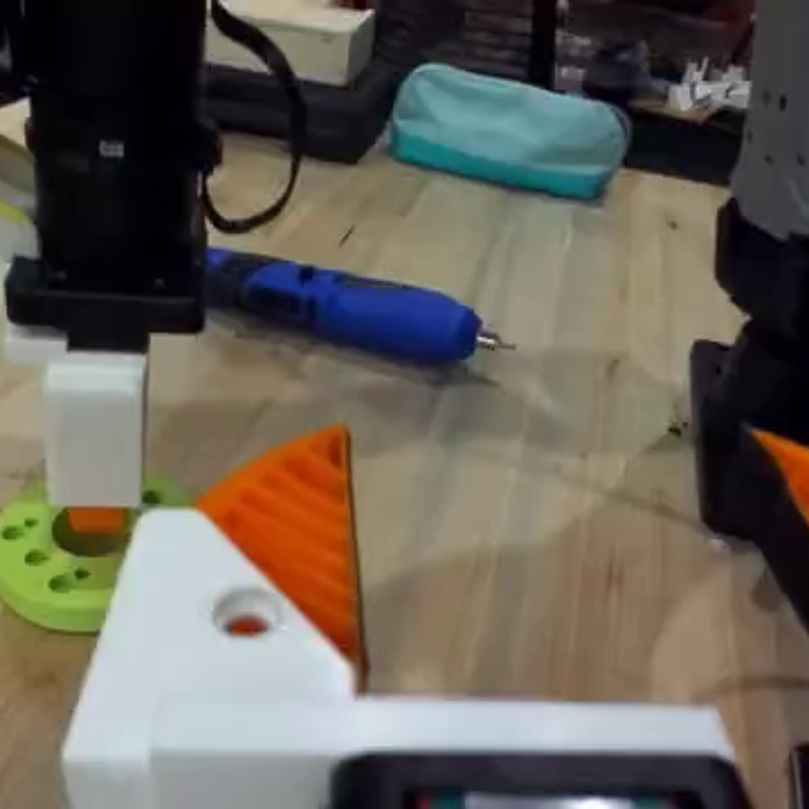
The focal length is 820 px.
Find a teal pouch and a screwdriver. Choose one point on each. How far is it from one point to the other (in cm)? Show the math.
Teal pouch: pixel (504, 129), depth ≈ 81.4 cm
Screwdriver: pixel (344, 308), depth ≈ 51.6 cm
Difference across the image ≈ 26.7 cm
Depth difference = 81.4 − 51.6 = 29.8 cm
Straight-line distance = √(difference across the image² + depth difference²) = √(26.7² + 29.8²) = 40.0 cm
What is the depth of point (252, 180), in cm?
76.8
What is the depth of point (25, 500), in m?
0.36
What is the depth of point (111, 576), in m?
0.33
